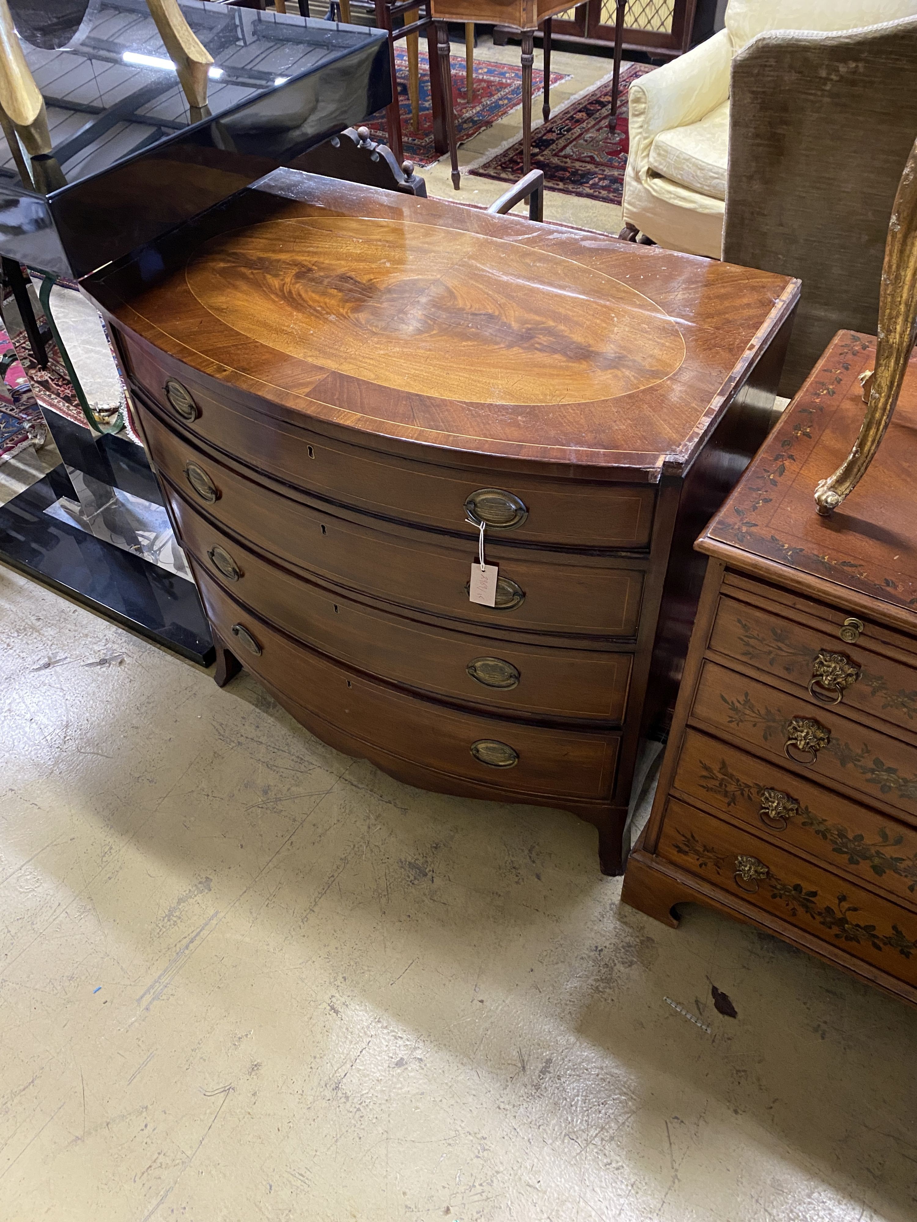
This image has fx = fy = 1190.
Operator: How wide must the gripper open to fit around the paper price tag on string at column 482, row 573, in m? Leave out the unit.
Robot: 0.04
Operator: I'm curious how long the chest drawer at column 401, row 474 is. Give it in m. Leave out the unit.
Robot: 0.83
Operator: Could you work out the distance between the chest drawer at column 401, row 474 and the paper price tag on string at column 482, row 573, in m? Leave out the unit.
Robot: 0.20
